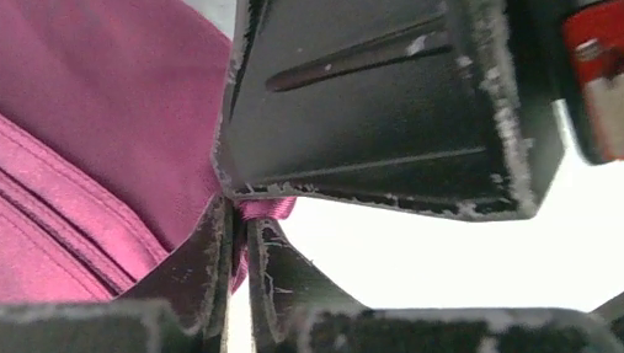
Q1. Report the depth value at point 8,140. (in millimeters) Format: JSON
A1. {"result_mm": 172}

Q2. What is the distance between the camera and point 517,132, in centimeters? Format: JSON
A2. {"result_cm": 6.4}

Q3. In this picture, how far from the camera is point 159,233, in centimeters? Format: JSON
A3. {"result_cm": 18.6}

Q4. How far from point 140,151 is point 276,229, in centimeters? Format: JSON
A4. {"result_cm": 8.2}

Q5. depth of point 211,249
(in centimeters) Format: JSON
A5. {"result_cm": 10.2}

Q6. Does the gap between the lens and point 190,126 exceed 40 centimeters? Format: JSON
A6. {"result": false}

